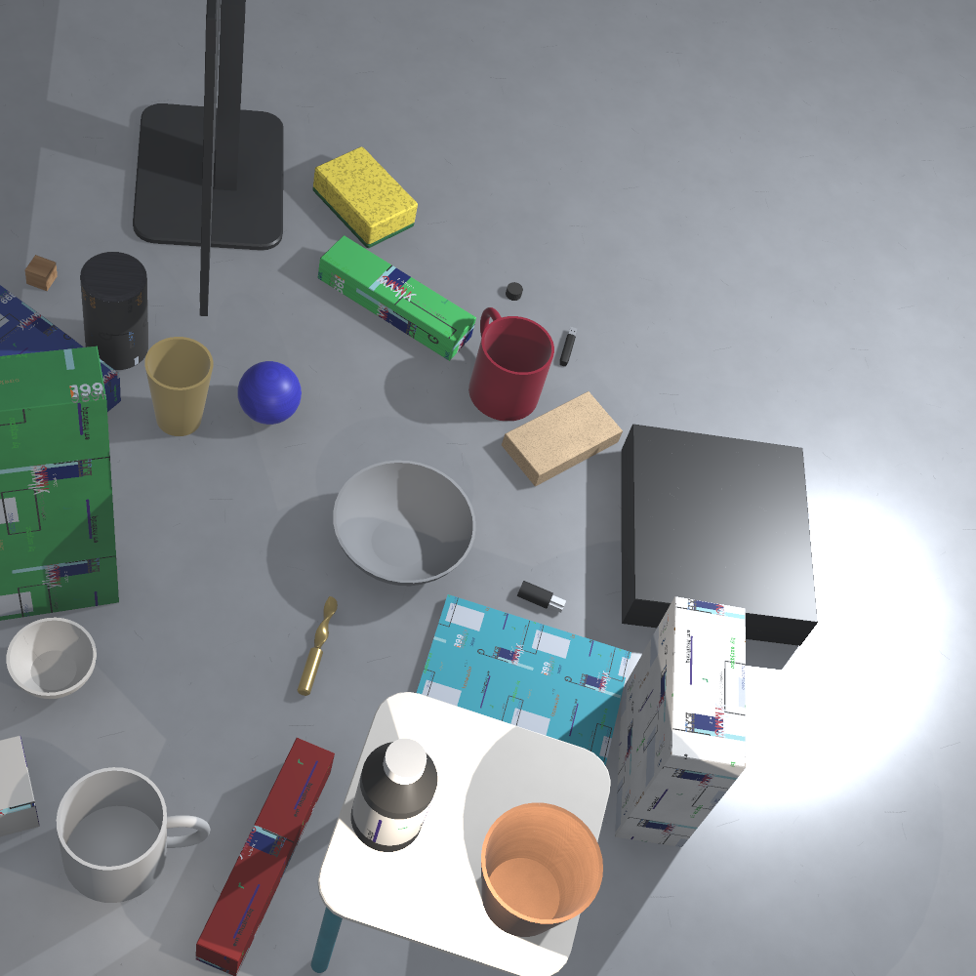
### How far away does the bottle seen at 393,795 sit from the point where this was shot? A rough figure will do.
1.1 metres

### How far away does the plug seen at 568,346 sit from the point where this was shot? A rough figure will do.
1.7 metres

### How far away does the spot at 548,731 sit from the point where this was shot? A rough figure will do.
1.5 metres

### How far away does the ball seen at 269,392 sit from the point where this was shot? A rough figure will do.
1.6 metres

